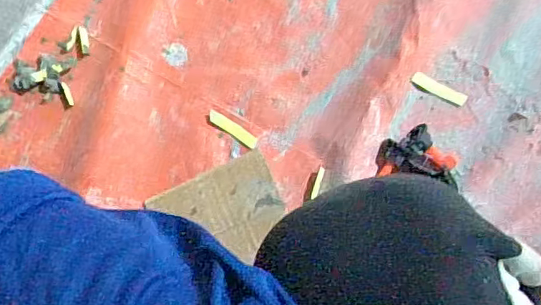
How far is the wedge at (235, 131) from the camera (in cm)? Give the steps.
Endpoints: (208, 113), (256, 145)
Actual size ≈ 6.5 cm
Size in pixels = √((256 - 208)² + (145 - 113)²) = 58 px
Focal length ≈ 530 px
Distance from the camera = focal length · actual size / size in pixels = 530 · 6.5 / 58 = 59.4 cm
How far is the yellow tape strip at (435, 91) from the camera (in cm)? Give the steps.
Endpoints: (411, 76), (465, 103)
Actual size ≈ 6.5 cm
Size in pixels = √((465 - 411)² + (103 - 76)²) = 60 px
Distance from the camera = focal length · actual size / size in pixels = 530 · 6.5 / 60 = 57.4 cm
